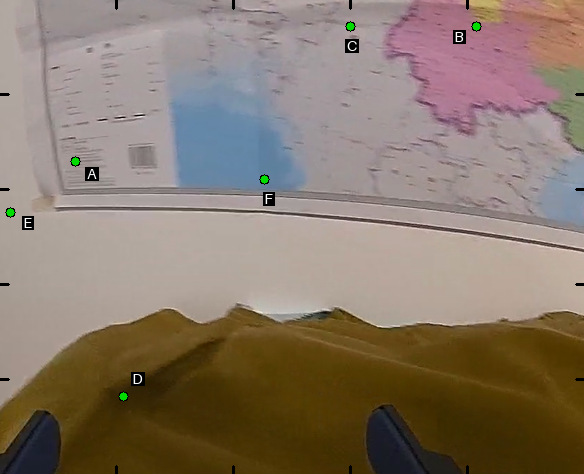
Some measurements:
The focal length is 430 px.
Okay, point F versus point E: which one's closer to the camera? Pretty sure it's point F.
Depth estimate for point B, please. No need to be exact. About 26 centimeters from the camera.
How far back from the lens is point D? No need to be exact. About 22 centimeters from the camera.
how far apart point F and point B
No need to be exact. Roughly 21 centimeters.
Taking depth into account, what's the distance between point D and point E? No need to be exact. I get 34 centimeters.
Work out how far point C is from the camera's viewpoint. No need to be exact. Depth: 28 centimeters.
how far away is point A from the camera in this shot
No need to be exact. 38 centimeters or so.
